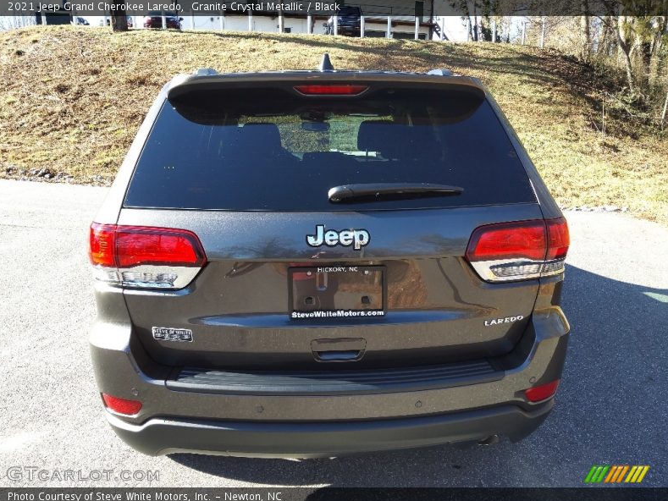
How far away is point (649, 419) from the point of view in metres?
3.16

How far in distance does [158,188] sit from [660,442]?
2.91 meters

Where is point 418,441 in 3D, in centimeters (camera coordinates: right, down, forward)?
(34, 76, 214)

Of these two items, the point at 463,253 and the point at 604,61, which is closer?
the point at 463,253

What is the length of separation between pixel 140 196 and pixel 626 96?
18.4m

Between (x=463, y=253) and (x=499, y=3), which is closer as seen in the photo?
(x=463, y=253)

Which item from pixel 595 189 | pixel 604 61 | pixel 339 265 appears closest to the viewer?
pixel 339 265

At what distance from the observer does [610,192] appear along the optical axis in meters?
10.8

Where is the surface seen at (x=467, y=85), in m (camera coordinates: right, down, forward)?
(0.59, -0.72, 2.36)

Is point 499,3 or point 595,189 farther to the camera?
point 499,3

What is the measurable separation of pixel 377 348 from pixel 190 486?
125 centimetres

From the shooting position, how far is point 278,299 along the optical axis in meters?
2.08

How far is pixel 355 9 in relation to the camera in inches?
1180

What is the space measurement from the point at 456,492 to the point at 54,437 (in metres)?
2.17

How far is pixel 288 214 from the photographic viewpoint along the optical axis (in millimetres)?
2047

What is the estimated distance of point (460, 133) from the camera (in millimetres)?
2337

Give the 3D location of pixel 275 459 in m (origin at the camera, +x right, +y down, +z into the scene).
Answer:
(-0.30, 1.09, 2.80)

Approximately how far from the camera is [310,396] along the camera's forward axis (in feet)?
6.73

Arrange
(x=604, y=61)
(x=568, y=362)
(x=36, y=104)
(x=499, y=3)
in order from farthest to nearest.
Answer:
(x=499, y=3), (x=604, y=61), (x=36, y=104), (x=568, y=362)

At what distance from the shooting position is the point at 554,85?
722 inches

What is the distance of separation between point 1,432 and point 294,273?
2167mm

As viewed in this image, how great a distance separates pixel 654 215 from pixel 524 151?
25.5 feet

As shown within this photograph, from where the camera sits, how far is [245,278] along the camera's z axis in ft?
6.76
